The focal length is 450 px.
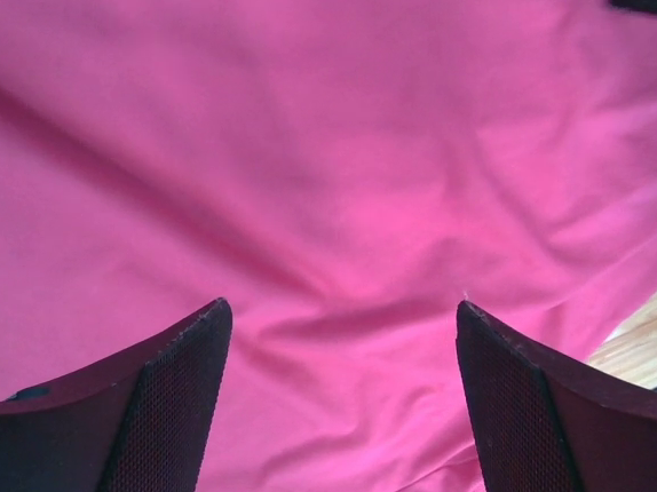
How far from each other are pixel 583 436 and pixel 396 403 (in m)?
0.22

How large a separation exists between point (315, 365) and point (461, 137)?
5.75 inches

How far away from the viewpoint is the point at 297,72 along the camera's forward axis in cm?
19.1

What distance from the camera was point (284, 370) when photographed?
25.1cm

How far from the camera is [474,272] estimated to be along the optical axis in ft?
0.82

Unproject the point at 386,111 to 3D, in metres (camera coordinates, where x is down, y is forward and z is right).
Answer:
(-0.061, 0.204, 0.027)

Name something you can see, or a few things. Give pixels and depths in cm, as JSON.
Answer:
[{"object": "magenta t-shirt", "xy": [350, 147], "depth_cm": 20.8}]

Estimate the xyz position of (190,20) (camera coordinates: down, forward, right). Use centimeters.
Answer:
(-8.8, 17.6, -5.4)

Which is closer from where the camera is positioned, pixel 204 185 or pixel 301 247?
pixel 204 185

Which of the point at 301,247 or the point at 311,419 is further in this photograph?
the point at 311,419

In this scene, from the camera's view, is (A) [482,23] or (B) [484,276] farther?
(B) [484,276]

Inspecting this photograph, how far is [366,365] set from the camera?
0.26 m

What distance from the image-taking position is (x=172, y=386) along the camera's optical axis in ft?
0.33

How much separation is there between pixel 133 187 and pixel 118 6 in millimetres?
70

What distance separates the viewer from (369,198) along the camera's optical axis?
8.64 inches

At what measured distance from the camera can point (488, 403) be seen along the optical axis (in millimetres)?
112

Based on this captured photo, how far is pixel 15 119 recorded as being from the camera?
0.18 m

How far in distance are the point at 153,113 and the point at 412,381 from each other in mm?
205
